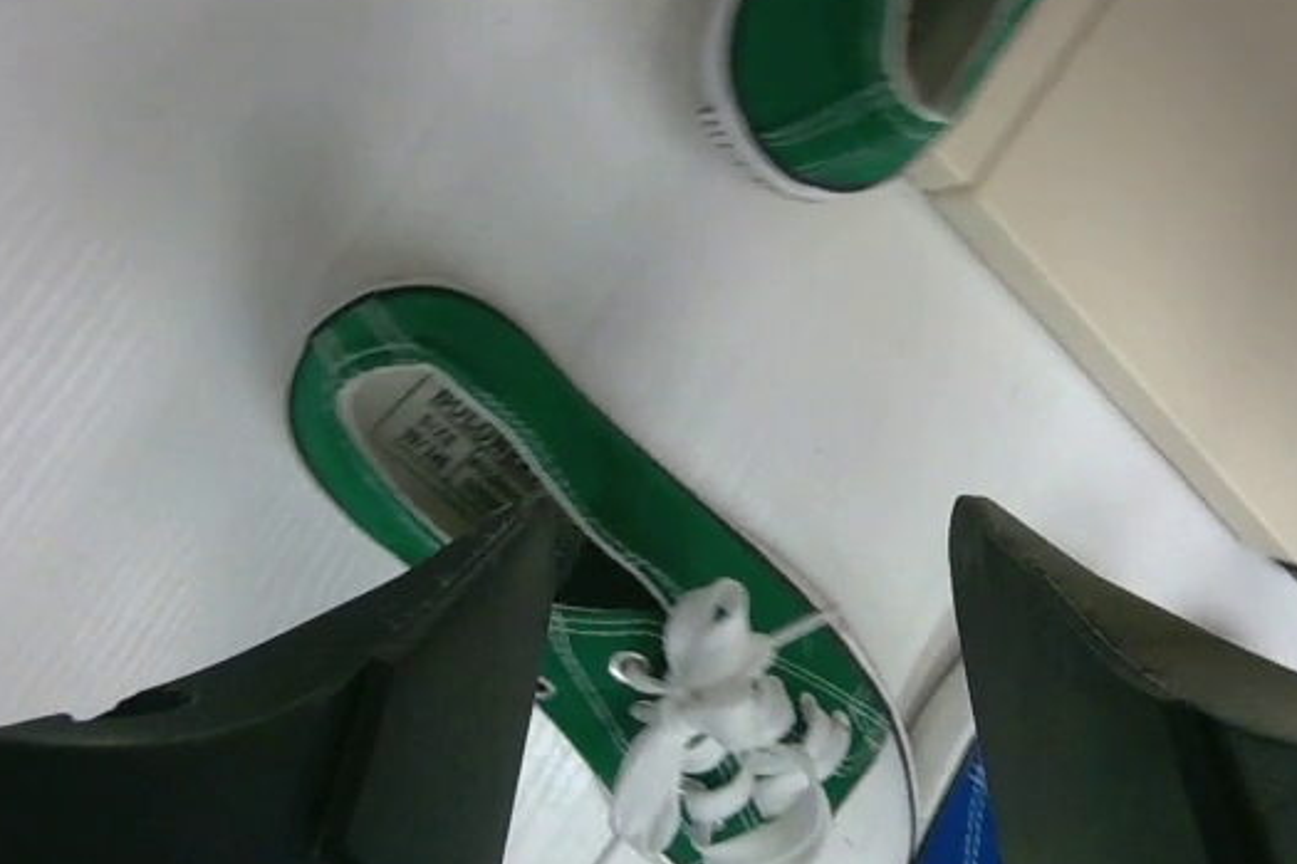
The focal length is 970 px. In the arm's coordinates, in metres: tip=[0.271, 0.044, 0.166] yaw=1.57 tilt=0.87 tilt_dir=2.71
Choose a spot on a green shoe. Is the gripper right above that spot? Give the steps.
Green shoe: at (721, 706)
Going straight down, the gripper lands at: (578, 441)
Error right in the image ≈ 0.019 m
Error up in the image ≈ -0.055 m
Image right, in the arm's axes = (cos(yaw), sin(yaw)) = (cos(1.57), sin(1.57)) = (0.001, 1.000)
Image up, in the arm's axes = (-sin(yaw), cos(yaw)) = (-1.000, 0.001)
Move = error right · image right + error up · image up = 0.019 · (0.001, 1.000) + (-0.055) · (-1.000, 0.001) = (0.055, 0.019) m
Target = tip + move = (0.271, 0.044) + (0.055, 0.019) = (0.326, 0.063) m
Distance to move = √(0.055² + 0.019²) = 0.058 m
Lined up (within 0.02 m)? 0.058 ≥ 0.02, so no
